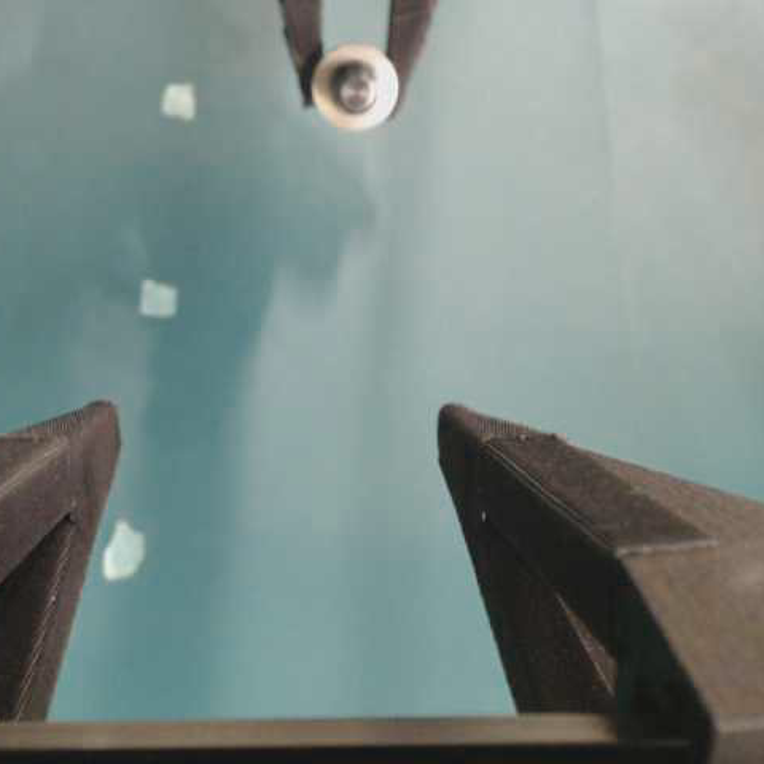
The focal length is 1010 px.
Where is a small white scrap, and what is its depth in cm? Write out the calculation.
Location: (126, 548)
Endpoints: (112, 580), (134, 530)
Size in pixels = sqrt((134 - 112)^2 + (580 - 530)^2) = 55 px
Actual size ≈ 1.6 cm
Distance from the camera = focal length * actual size / size in pixels = 1010 * 1.6 / 55 = 29.4 cm
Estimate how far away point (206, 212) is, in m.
0.38
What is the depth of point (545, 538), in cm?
10.5
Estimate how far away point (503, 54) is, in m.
0.45
